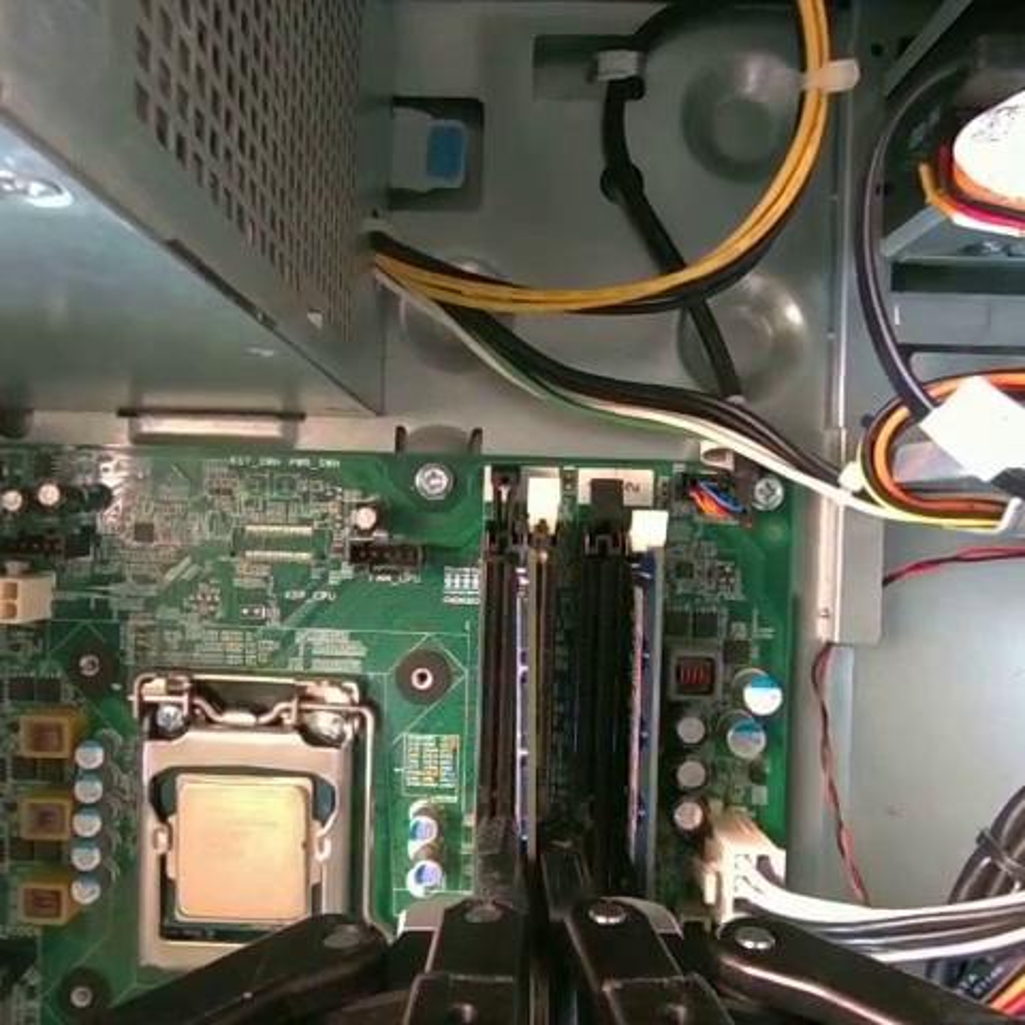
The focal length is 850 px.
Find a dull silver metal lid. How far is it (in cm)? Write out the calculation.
Position in the image: (240, 844)
Edge pixels: (237, 923), (245, 776)
Span in the image = √((245 − 237)² + (923 − 776)²) = 147 px
True span ≈ 3.2 cm
Distance from the camera = focal length × true span ÷ span in the image = 850 × 3.2 ÷ 147 = 18.5 cm
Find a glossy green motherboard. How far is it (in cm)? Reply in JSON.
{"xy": [289, 556], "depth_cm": 18.7}
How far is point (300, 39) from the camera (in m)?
0.114
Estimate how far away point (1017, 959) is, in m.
0.134
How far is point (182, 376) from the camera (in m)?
0.145
